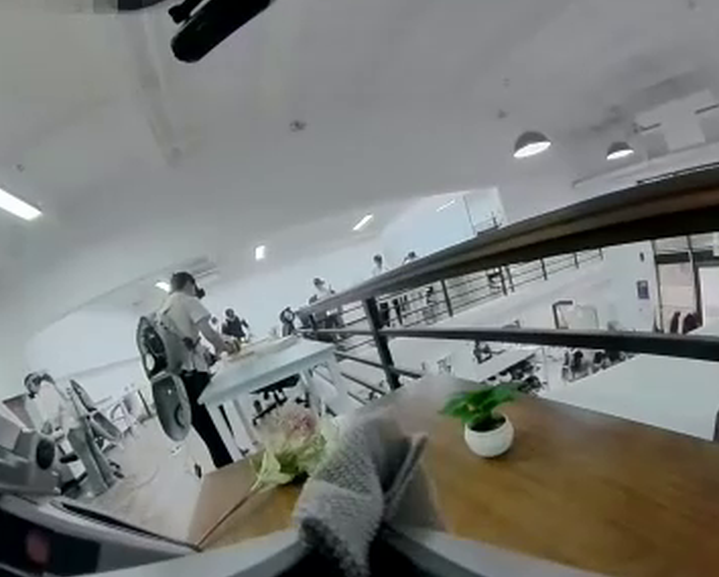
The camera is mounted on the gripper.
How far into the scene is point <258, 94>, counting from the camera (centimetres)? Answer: Point <258, 94> sits about 304.3 centimetres away.
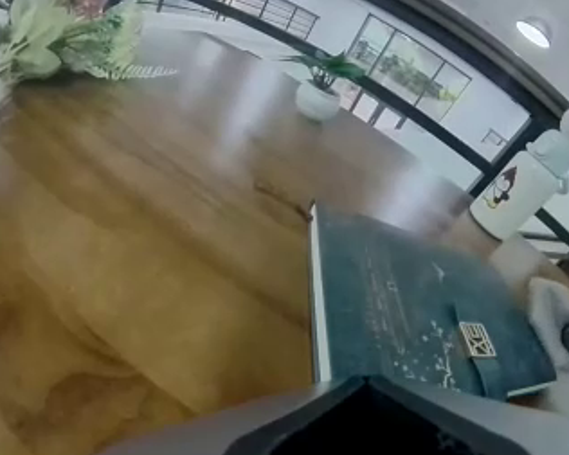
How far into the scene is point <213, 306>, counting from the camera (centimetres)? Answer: Point <213, 306> sits about 12.5 centimetres away.
